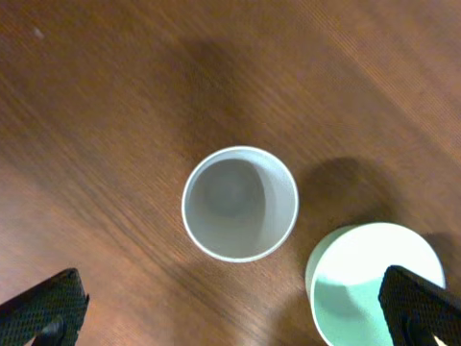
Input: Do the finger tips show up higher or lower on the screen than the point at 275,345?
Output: Higher
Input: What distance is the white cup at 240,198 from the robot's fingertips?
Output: About 19.6 cm
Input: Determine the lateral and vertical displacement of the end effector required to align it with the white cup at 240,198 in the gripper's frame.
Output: 0.4 cm to the right / 7.7 cm down
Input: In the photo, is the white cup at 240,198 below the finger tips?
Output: No
